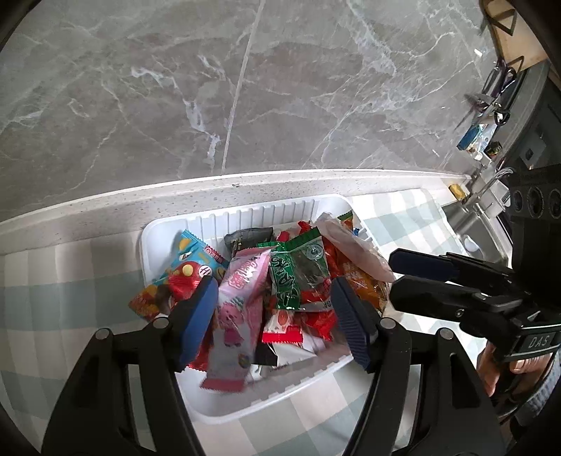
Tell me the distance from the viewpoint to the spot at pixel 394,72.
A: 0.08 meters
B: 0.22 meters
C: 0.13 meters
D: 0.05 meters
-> B
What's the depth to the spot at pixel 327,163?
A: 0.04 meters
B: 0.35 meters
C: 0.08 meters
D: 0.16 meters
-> B
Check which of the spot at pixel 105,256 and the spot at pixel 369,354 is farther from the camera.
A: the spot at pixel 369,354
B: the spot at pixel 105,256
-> B
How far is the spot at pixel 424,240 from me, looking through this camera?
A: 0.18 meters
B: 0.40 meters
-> B
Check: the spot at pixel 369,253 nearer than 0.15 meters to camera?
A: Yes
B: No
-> B
